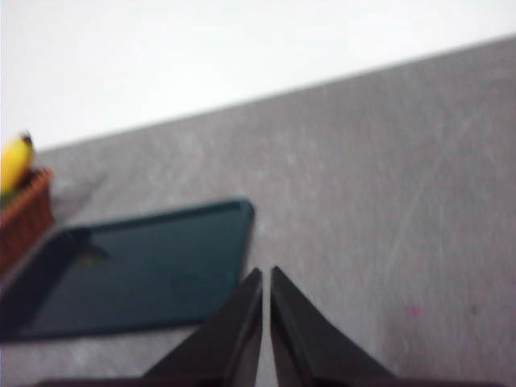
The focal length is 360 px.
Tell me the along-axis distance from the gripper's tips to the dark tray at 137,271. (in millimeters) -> 207 millimeters
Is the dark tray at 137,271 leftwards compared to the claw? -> yep
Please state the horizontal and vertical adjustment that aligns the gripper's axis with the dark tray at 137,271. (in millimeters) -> left: 127 millimeters, then down: 133 millimeters
